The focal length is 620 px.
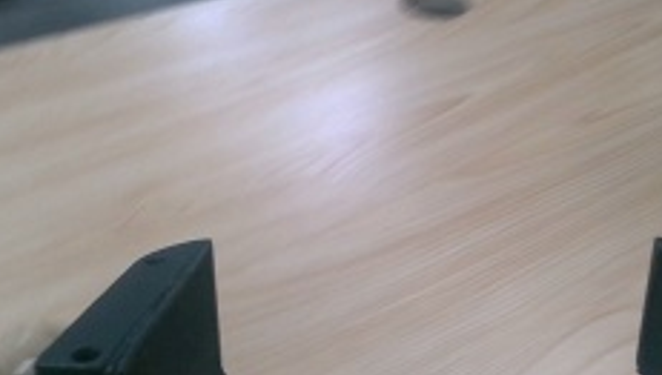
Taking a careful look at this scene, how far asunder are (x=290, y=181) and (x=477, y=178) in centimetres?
9.1

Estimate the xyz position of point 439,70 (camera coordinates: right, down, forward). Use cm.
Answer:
(6.6, -7.0, 38.0)

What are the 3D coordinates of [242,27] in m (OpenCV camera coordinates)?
(-0.057, -0.103, 0.417)

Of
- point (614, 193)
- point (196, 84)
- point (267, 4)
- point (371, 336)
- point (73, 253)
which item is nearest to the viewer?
point (371, 336)

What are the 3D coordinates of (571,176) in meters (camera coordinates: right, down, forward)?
(0.121, -0.006, 0.308)

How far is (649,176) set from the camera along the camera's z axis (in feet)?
1.01

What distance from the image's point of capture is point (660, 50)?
0.41 meters

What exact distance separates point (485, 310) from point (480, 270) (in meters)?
0.02

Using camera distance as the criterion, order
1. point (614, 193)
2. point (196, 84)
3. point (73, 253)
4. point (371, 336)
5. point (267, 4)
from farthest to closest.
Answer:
point (267, 4) > point (196, 84) > point (614, 193) > point (73, 253) > point (371, 336)

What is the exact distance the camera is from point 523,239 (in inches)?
10.78

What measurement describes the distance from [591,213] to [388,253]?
4.02 inches

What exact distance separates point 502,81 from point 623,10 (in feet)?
0.49

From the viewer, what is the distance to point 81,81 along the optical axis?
0.36 m

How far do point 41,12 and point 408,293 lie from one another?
5.605 feet

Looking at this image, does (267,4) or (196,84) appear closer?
(196,84)

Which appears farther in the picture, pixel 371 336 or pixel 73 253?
pixel 73 253

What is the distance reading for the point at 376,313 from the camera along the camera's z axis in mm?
242

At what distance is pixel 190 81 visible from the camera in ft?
1.20

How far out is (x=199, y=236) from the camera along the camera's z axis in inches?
10.72

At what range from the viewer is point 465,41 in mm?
410

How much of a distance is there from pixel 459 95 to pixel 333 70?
7.6 centimetres

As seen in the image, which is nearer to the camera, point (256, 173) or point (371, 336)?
point (371, 336)

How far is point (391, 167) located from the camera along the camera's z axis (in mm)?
310
